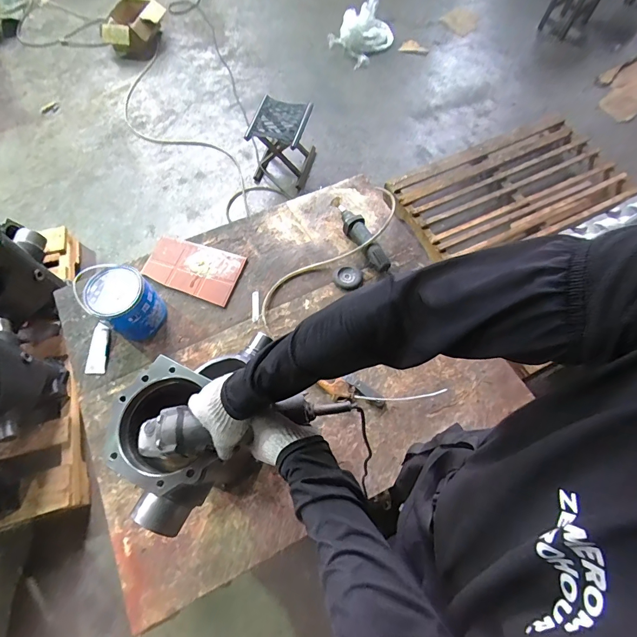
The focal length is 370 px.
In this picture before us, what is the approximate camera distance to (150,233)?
1968 mm

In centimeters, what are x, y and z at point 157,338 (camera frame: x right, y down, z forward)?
(-47.4, 5.8, 108.3)

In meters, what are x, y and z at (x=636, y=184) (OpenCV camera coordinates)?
(1.393, -0.589, 1.610)

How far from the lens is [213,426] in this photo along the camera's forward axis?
459mm

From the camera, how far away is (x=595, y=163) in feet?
5.53

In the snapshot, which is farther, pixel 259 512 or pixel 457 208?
pixel 457 208

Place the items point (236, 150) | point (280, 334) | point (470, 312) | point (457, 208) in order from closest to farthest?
point (470, 312) → point (280, 334) → point (457, 208) → point (236, 150)

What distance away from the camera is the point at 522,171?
1787 mm

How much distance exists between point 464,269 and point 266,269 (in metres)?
0.94

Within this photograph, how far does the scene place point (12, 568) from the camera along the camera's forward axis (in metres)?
1.30

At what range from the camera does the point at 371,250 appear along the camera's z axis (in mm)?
1143

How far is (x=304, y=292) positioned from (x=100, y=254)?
131.5 centimetres

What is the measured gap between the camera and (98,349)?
1056 millimetres

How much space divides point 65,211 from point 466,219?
6.802ft

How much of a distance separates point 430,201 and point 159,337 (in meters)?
1.44

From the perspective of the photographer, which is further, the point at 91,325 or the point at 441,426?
the point at 91,325

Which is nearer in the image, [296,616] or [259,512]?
[259,512]

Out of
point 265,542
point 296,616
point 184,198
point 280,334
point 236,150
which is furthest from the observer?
point 236,150

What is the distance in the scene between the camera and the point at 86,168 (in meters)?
2.21

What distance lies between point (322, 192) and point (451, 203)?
0.82m

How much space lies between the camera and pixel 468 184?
72.81 inches

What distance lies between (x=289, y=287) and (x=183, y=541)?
0.72 meters

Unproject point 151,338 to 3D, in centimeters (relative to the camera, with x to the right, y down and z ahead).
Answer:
(-49.0, 6.0, 107.8)
